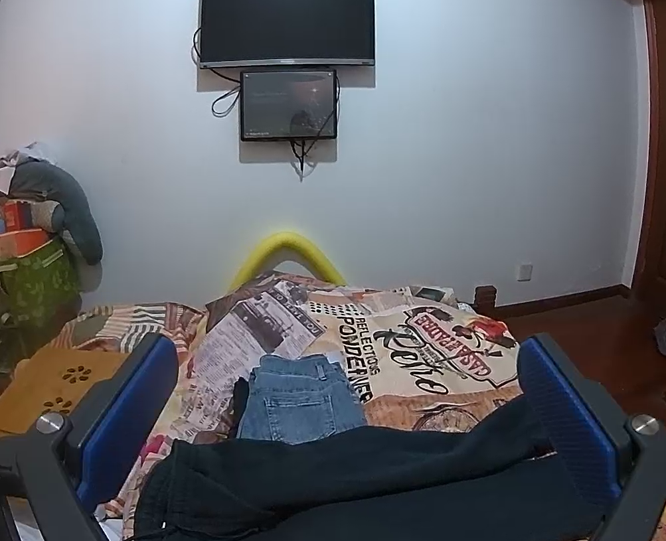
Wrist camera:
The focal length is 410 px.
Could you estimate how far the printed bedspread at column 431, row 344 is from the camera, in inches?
35 inches
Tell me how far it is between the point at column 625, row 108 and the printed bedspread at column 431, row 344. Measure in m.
2.08 metres
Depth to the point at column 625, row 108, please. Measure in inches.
72 inches
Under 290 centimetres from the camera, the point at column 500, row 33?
yes
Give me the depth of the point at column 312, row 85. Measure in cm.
152 centimetres
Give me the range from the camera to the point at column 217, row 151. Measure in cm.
164 centimetres
